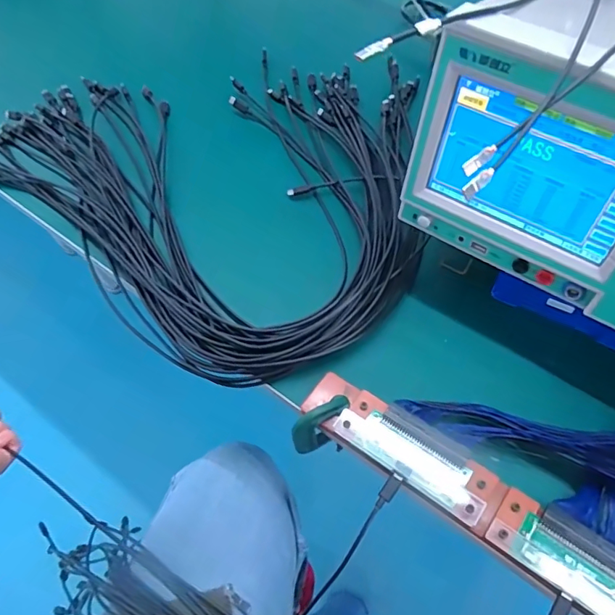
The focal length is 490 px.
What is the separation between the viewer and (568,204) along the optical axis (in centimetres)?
36.3

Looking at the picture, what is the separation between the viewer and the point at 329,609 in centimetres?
97.2

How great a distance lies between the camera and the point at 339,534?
3.409 feet

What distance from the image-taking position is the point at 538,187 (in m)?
0.370

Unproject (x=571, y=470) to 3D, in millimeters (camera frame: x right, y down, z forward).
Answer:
(227, 140, 403)

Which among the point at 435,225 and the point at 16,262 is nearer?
the point at 435,225

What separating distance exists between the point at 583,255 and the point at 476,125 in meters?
0.131

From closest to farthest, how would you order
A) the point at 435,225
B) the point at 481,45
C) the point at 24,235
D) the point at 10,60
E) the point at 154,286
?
the point at 481,45, the point at 435,225, the point at 154,286, the point at 10,60, the point at 24,235

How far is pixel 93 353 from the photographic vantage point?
1749mm

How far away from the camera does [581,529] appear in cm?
37.0

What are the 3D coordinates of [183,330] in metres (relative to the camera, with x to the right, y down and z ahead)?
(-0.125, 0.024, 0.509)

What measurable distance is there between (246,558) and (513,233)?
1.399 feet

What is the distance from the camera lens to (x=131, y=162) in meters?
0.643

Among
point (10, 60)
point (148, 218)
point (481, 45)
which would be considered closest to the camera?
point (481, 45)

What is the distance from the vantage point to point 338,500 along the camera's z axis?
3.482 feet

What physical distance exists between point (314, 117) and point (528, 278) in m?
0.385

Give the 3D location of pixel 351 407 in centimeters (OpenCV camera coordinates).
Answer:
(4.1, 9.3, 44.8)

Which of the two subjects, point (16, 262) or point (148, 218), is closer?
point (148, 218)

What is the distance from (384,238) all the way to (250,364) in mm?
193

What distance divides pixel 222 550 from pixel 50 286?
1.350m

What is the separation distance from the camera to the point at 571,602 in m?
0.348

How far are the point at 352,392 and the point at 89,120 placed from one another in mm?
507

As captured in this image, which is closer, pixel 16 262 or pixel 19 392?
pixel 16 262
